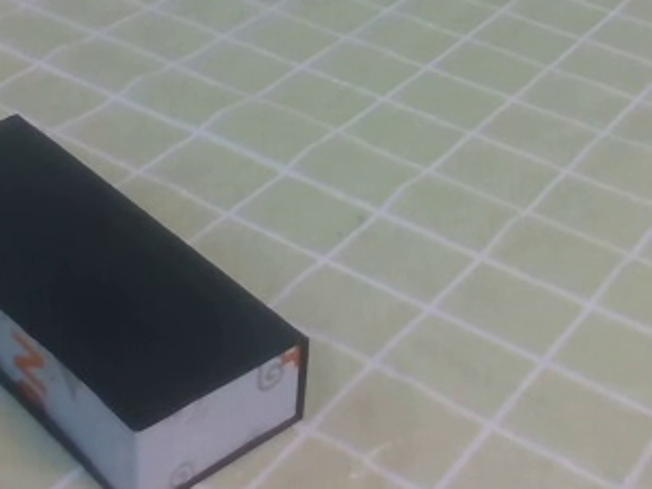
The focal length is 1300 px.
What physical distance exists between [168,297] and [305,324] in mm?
65

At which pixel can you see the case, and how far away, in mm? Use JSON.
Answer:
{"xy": [86, 307], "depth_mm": 424}

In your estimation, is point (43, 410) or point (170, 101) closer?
point (43, 410)

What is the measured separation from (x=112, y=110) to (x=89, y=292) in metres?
0.17

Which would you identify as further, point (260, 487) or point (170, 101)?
point (170, 101)

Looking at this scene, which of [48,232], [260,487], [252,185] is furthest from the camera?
[252,185]

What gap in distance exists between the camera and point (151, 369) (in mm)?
402

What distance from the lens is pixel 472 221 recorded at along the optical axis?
532 mm

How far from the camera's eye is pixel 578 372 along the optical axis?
1.518 feet

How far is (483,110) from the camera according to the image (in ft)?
1.98

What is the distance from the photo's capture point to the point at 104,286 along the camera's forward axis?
0.43m

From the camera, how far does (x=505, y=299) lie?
0.49 metres

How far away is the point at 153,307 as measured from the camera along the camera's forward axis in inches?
16.69

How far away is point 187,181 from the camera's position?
21.43 inches

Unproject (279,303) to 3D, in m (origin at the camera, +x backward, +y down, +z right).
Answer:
(-0.485, 0.022, -0.017)

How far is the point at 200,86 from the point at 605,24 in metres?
0.22

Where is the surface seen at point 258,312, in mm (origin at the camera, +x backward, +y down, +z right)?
(-425, 22, -22)

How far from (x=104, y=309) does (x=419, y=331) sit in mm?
118
